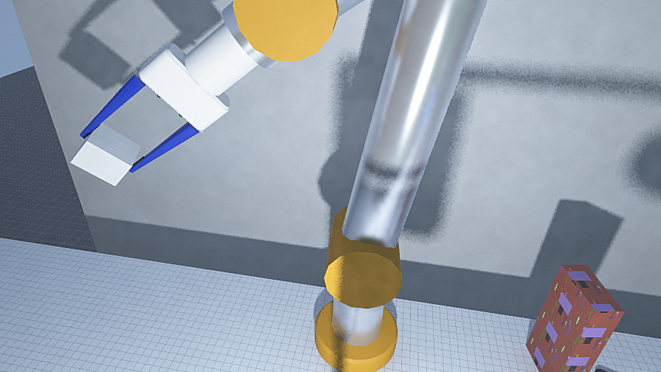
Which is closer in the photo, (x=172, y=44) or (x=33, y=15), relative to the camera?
(x=172, y=44)

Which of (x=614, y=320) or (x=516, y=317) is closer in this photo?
(x=614, y=320)

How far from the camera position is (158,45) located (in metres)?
0.872

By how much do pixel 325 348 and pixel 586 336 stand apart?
0.371m

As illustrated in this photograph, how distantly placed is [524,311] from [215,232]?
2.739 ft

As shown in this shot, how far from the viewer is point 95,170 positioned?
54.5cm

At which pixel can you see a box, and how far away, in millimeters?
(573,322), 585 millimeters

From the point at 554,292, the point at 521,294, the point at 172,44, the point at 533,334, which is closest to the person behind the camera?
the point at 172,44

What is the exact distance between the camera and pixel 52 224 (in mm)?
2285

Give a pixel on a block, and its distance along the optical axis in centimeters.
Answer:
[106,154], 53.2 centimeters

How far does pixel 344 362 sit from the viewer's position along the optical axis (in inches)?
25.28

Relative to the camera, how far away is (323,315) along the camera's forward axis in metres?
0.710

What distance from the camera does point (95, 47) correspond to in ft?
2.951

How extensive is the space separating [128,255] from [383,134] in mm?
1028

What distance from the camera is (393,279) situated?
1.826 feet

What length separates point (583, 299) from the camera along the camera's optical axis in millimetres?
565

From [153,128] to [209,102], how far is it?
54.4 cm

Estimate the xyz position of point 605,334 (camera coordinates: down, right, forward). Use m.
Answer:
(0.202, 0.373, 0.565)

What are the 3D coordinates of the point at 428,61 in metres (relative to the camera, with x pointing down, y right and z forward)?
(-0.126, 0.099, 0.421)
